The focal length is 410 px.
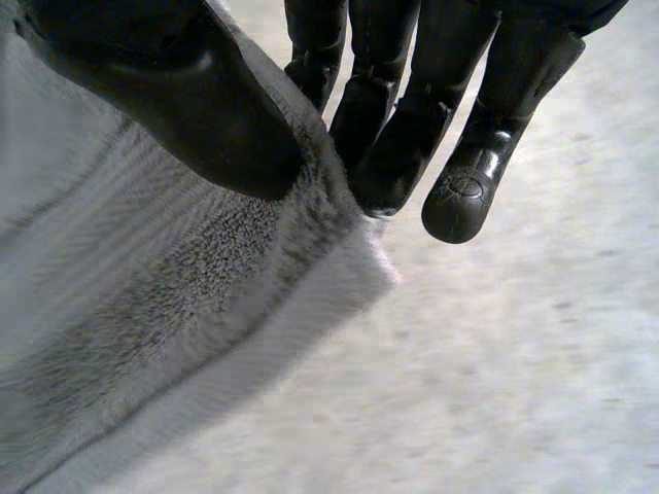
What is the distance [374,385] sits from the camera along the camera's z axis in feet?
1.737

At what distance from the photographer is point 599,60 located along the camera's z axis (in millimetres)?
669

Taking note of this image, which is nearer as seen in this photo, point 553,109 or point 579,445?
point 579,445

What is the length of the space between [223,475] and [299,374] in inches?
5.69

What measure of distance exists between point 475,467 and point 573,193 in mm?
413

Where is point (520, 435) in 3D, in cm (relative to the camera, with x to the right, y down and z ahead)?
(24.7, 24.4, 51.0)

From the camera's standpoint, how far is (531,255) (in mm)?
582

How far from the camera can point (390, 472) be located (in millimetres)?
502

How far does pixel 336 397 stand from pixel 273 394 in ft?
0.263

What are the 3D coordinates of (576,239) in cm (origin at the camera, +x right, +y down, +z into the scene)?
(36.3, -0.6, 58.5)

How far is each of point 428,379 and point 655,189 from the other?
1.440 ft

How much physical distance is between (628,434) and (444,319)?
0.254 metres

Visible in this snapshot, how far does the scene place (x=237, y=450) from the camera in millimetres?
485

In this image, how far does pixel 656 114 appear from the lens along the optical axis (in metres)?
0.627

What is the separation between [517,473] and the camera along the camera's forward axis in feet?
1.623

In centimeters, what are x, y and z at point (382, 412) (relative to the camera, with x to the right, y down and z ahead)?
(7.3, 21.7, 52.1)

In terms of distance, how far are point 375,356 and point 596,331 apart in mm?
301

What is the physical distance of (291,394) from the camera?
51.2 centimetres

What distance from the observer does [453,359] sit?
21.58 inches

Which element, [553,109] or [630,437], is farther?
[553,109]
